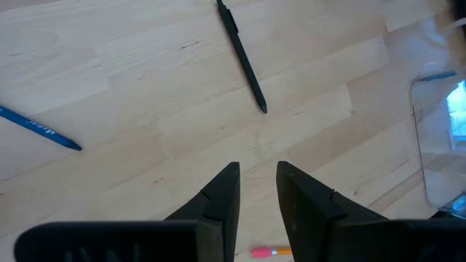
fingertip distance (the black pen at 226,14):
23.3 cm
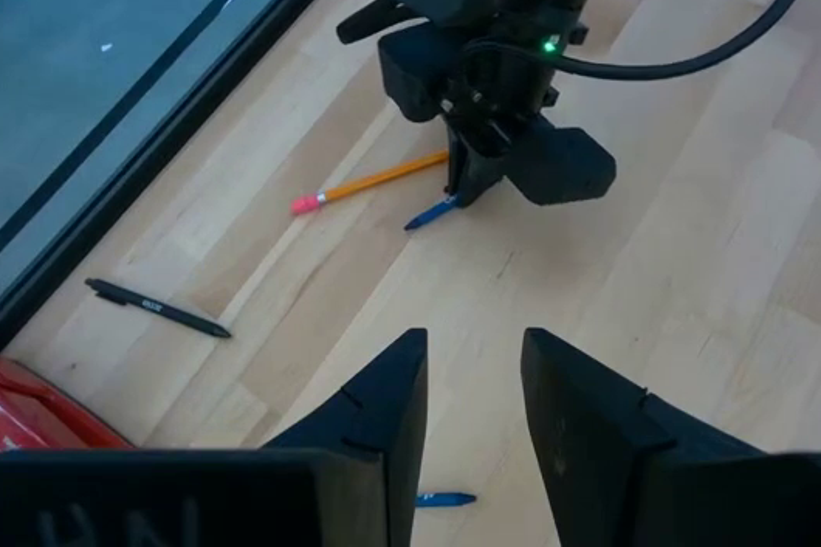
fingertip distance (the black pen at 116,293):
40.1 cm
